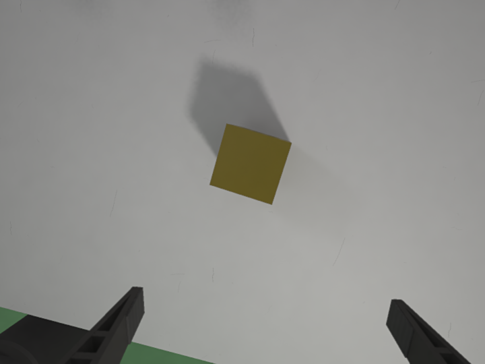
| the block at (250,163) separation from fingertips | 5 inches |
